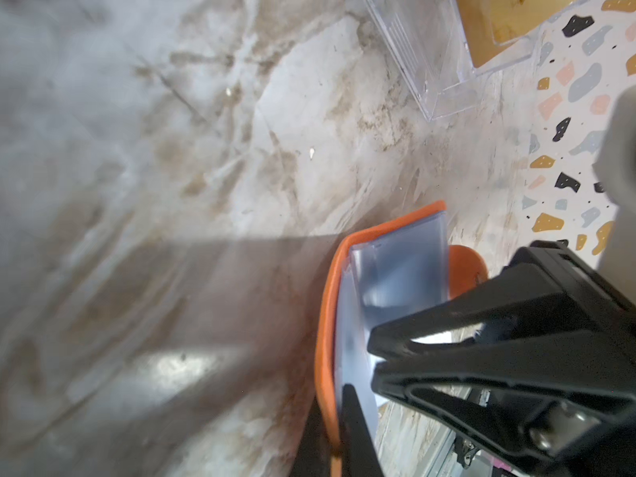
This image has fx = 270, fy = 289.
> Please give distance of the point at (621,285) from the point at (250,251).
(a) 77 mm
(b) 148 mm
b
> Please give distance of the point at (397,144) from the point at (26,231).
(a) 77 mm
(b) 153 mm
b
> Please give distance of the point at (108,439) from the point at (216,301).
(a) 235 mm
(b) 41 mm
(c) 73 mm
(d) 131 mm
b
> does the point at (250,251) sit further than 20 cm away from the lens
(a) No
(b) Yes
a
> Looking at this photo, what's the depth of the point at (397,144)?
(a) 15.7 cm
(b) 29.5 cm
a
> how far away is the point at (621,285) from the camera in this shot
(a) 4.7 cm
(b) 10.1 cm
b
